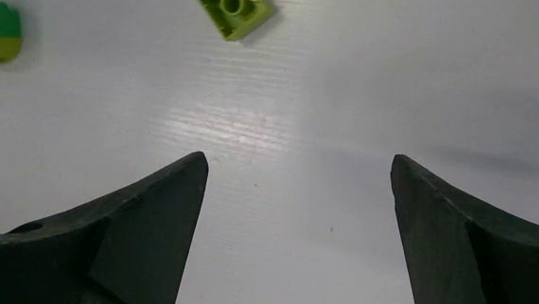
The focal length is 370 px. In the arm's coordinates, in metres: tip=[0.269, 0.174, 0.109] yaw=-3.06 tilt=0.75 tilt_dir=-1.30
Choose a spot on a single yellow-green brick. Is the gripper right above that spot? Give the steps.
Single yellow-green brick: at (236, 2)
Spot straight below the gripper: (330, 124)
Error right in the image ~ -0.056 m
Error up in the image ~ 0.076 m
Image right, in the arm's axes = (cos(yaw), sin(yaw)) = (cos(-3.06), sin(-3.06)) = (-0.997, -0.082)
Image up, in the arm's axes = (-sin(yaw), cos(yaw)) = (0.082, -0.997)
Move = error right * image right + error up * image up = -0.056 * (-0.997, -0.082) + 0.076 * (0.082, -0.997) = (0.062, -0.071) m
New position = tip + move = (0.269, 0.174) + (0.062, -0.071) = (0.331, 0.103) m
Distance to move = sqrt(0.062**2 + (-0.071)**2) = 0.094 m
Lined up (within 0.02 m)? 0.094 >= 0.02, so no
